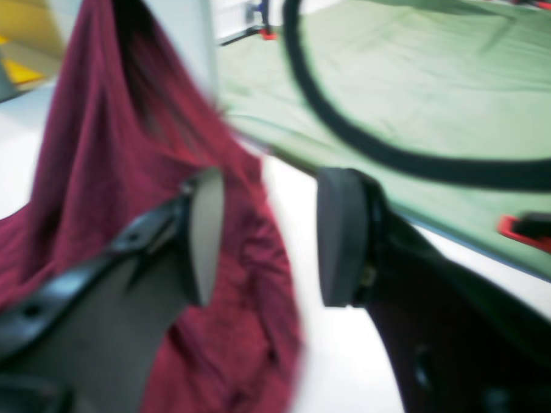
depth reading for point [464, 383]: 0.061 m
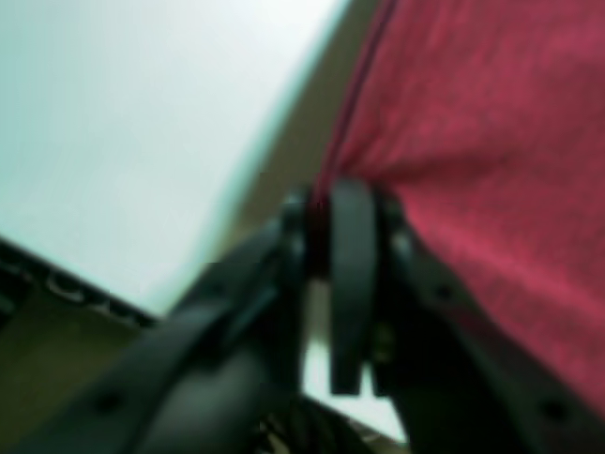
depth reading for point [386, 223]: 0.108 m
